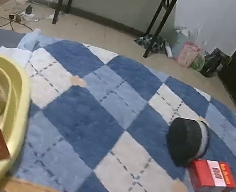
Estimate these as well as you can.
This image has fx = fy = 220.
Input: Which has the lower depth value, the black round tin seen at (187,137) or pixel (75,7)? Reply in plain English.
Output: Going with the black round tin seen at (187,137).
Input: Could you tell me how far apart the blue checked blanket seen at (94,127) and the black round tin seen at (187,137) really are? Reply in plain English.
Output: Just about 0.149 metres.
Input: Work out how far the yellow basin seen at (17,86) is from the camera's viewpoint. Reply in plain English.
Output: 0.300 metres, roughly.
Input: How far is the blue checked blanket seen at (94,127) from where the picture was taken? Reply in plain English.
Output: About 0.340 metres from the camera.
Input: What distance is there between pixel (155,44) and the yellow basin seen at (17,86)? Reply in plain English.
Output: ~1.886 metres
Input: Guess how far pixel (2,165) is from the lens. Reply in plain English.
Output: Estimated at 0.203 metres.
Input: what's the real distance pixel (5,88) to pixel (153,81)
Reply in plain English.
Output: The distance is about 0.323 metres.
